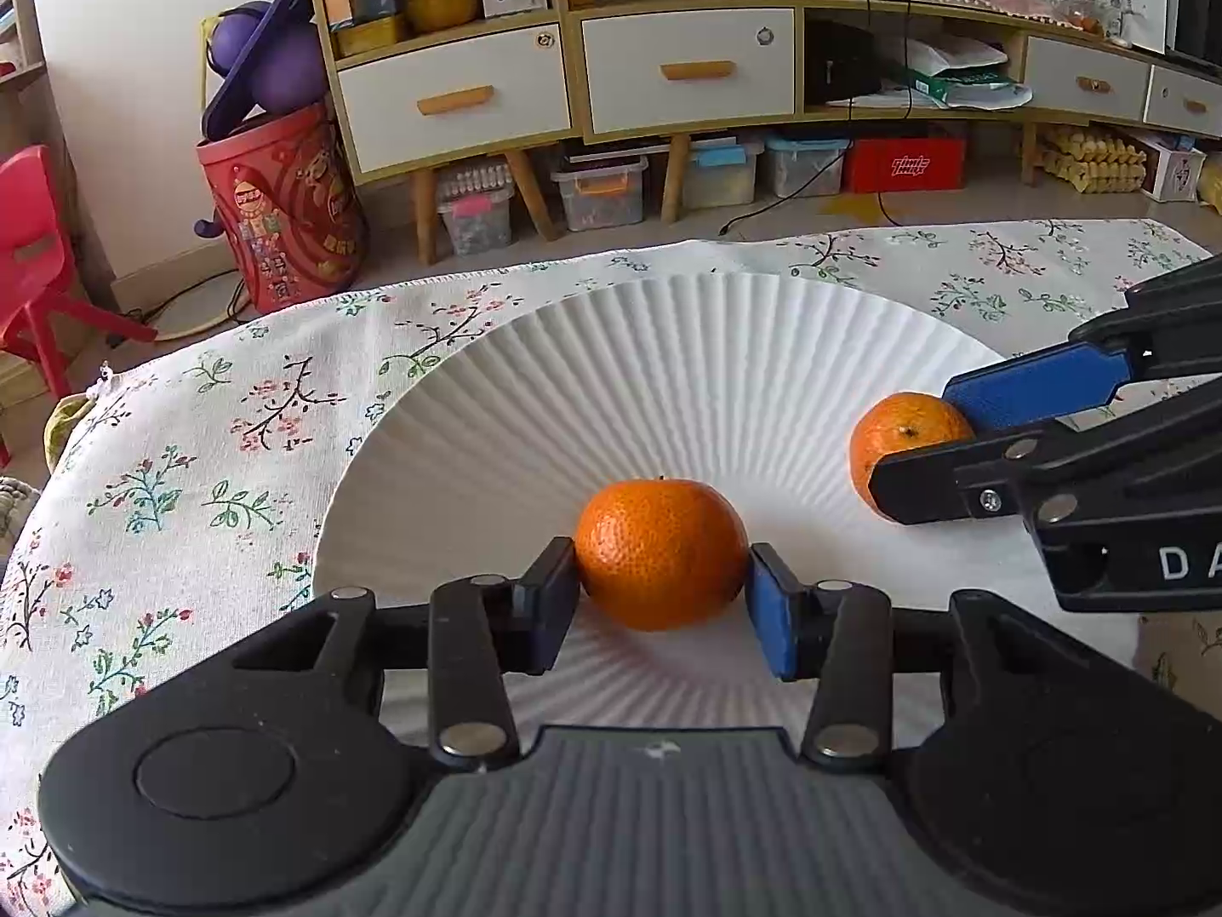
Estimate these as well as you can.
The distance from the small orange at 659,547 to the white plate at 739,385 is 9.3 centimetres.
In reality, the small orange at 659,547 is 3.8 centimetres wide.
